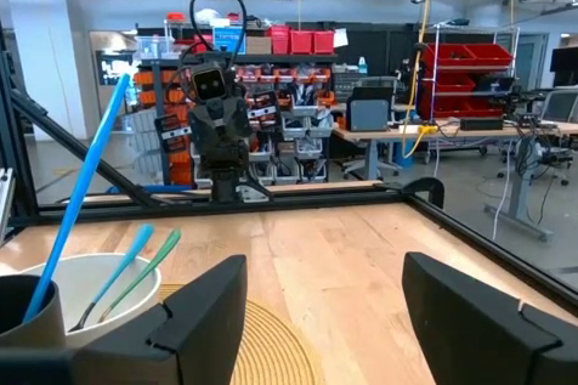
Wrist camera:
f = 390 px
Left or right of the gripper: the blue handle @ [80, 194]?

Left

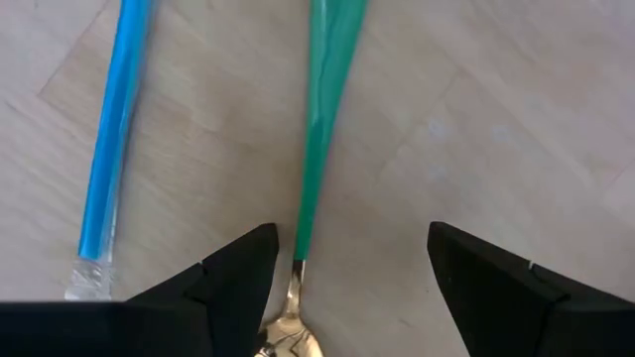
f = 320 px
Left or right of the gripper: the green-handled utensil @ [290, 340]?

Left

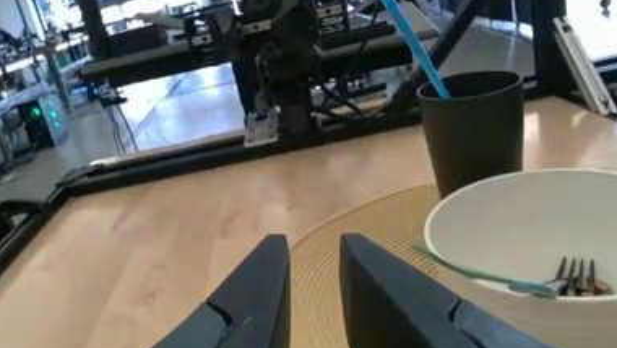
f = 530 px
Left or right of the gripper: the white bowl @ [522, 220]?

Right

